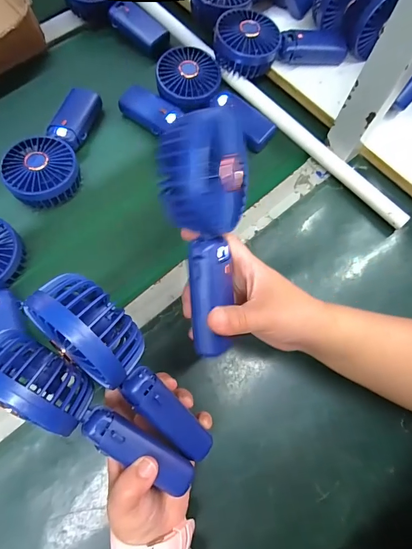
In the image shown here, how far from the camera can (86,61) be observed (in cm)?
52.4

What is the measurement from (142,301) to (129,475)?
190 millimetres

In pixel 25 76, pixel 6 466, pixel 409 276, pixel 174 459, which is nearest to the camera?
pixel 174 459

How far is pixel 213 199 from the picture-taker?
0.806ft

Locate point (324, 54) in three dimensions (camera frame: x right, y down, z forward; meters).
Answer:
(0.160, -0.297, 0.467)

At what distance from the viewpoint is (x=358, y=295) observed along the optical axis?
1.361 ft

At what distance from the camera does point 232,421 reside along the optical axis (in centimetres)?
36.4

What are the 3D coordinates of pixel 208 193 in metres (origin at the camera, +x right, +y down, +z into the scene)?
(0.001, -0.056, 0.240)

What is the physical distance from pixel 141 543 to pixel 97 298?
19.7 cm

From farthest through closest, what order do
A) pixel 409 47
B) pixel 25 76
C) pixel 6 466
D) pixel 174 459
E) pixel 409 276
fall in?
1. pixel 25 76
2. pixel 409 276
3. pixel 6 466
4. pixel 409 47
5. pixel 174 459

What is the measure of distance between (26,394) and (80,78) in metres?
0.49

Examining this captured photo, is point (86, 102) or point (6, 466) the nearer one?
point (6, 466)

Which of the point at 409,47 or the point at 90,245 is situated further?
the point at 90,245

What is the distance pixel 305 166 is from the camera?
463 millimetres

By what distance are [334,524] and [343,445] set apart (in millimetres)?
71

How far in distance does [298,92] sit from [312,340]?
0.36 meters

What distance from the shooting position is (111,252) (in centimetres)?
45.2

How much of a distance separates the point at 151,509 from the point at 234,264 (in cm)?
20.3

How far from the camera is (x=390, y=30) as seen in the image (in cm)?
30.2

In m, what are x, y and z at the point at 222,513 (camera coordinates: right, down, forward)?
(0.016, 0.233, 0.340)

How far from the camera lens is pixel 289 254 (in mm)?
417

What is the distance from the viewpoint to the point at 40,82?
1.688 ft
